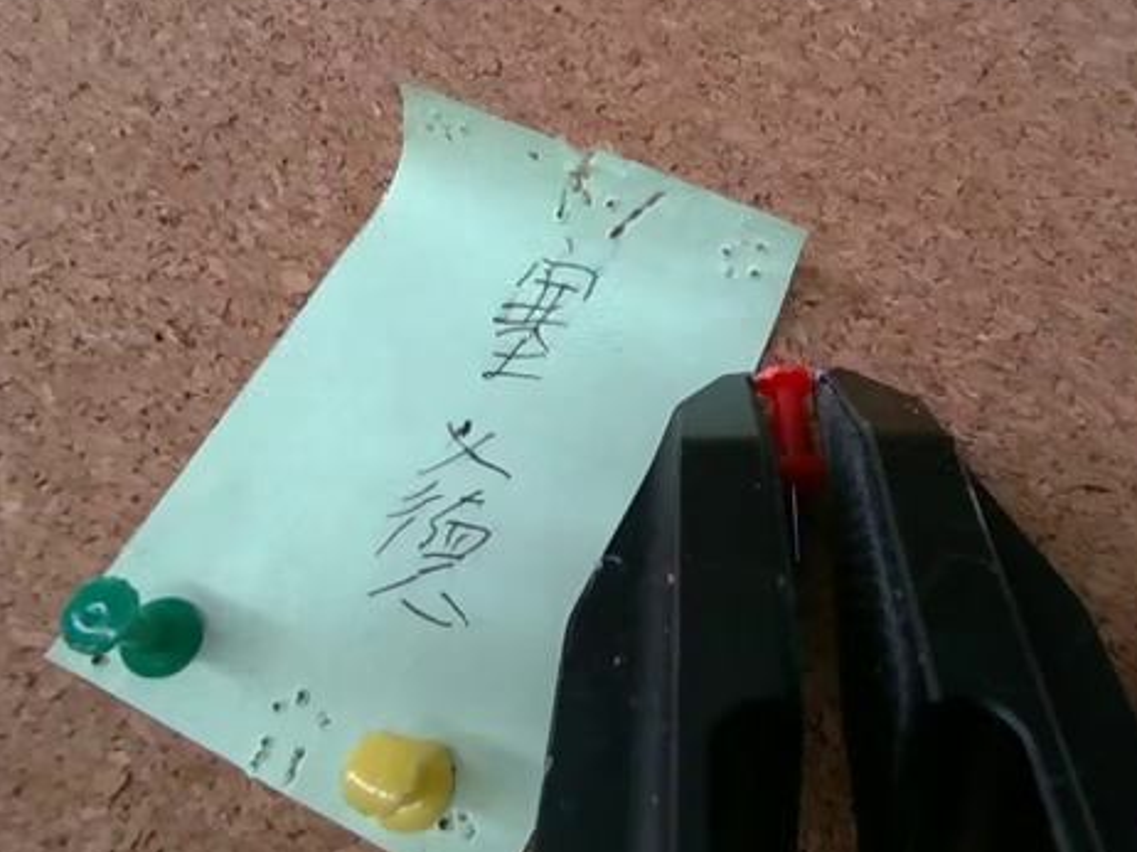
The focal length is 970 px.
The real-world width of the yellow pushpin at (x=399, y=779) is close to 0.010 meters.
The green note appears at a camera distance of 0.099 meters.
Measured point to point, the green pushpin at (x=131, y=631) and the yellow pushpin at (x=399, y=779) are 0.027 meters apart.
